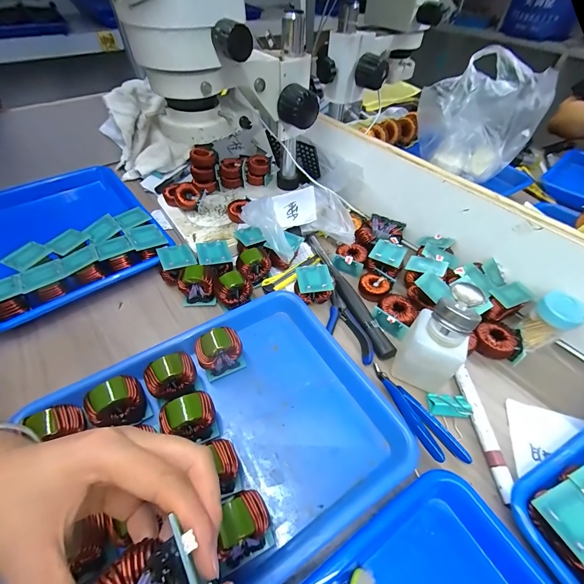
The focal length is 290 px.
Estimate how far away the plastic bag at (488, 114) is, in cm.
56.6
